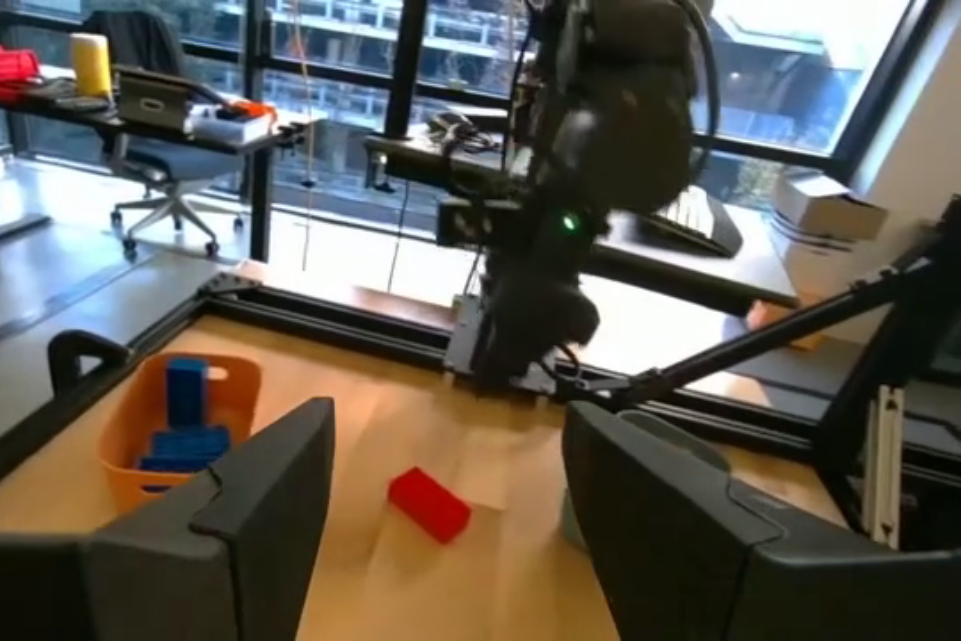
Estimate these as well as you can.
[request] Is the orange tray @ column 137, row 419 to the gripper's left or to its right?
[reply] left
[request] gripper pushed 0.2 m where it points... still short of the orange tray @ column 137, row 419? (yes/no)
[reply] Yes.
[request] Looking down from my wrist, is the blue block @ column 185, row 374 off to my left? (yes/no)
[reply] Yes.
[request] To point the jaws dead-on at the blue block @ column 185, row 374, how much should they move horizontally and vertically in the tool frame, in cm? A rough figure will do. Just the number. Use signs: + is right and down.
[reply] (-20, 15)
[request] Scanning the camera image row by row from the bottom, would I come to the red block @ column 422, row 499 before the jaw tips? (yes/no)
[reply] Yes.
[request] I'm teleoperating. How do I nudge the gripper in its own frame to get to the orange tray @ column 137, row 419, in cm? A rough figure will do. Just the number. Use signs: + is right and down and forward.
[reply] (-23, 18, 33)
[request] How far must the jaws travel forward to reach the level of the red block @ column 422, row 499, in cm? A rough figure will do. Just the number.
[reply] 30
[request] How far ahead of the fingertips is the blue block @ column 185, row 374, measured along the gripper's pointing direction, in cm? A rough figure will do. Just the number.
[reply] 35
